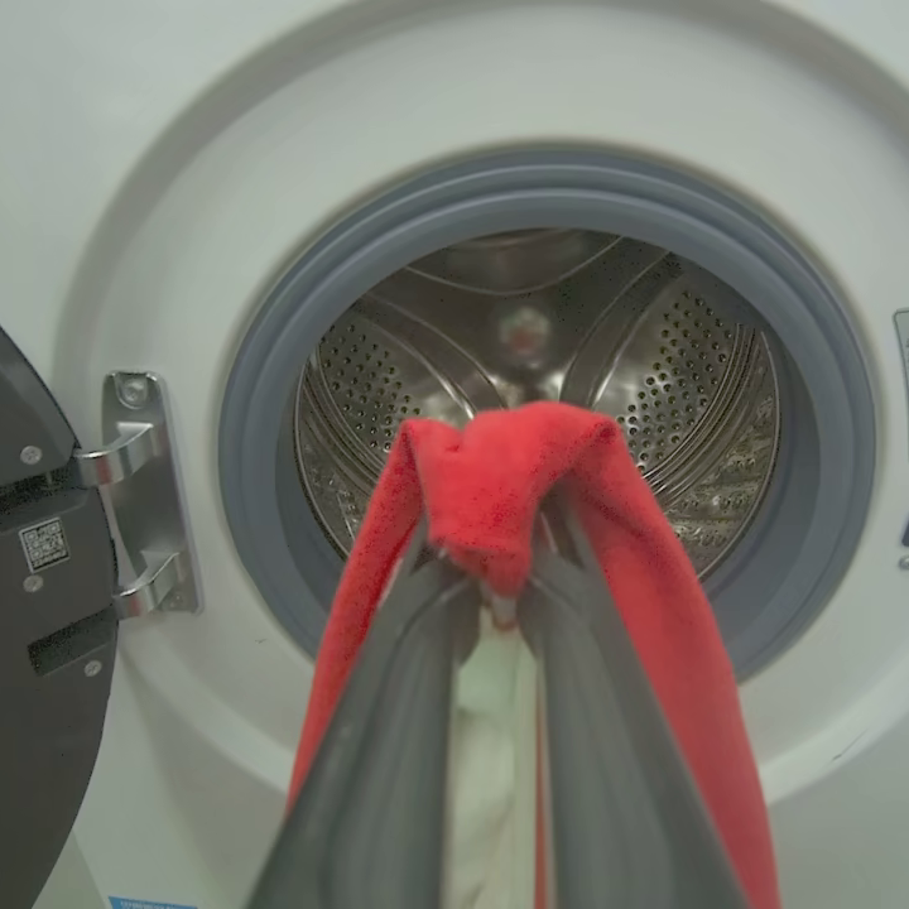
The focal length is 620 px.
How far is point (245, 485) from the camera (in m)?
0.329
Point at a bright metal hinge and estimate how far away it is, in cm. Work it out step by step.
Position in the image: (128, 469)
Opposite edges: (110, 372), (152, 611)
Apparent size = √((152 − 110)² + (611 − 372)²) = 243 px
Real size ≈ 12.5 cm
Depth = focal length × real size / apparent size = 620 × 12.5 / 243 = 31.9 cm
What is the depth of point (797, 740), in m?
0.397
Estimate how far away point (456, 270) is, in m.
0.648
